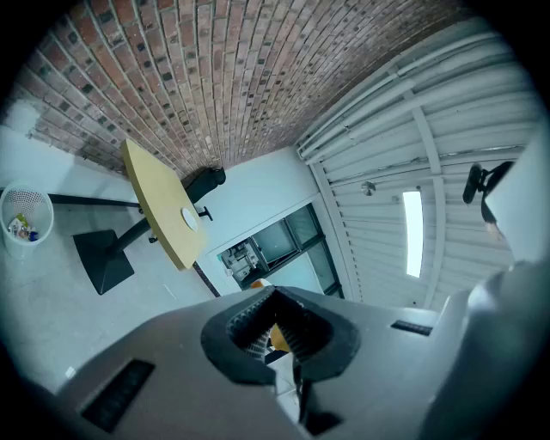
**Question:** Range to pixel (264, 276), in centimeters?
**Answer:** 254.6 cm

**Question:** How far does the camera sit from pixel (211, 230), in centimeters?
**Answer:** 192.2 cm

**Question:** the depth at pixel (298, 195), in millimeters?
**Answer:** 2410 mm

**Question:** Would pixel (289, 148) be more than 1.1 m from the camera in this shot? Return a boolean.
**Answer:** True

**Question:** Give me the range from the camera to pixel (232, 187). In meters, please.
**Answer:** 2.005 m

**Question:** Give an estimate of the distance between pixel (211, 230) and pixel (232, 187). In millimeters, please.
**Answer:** 763 mm

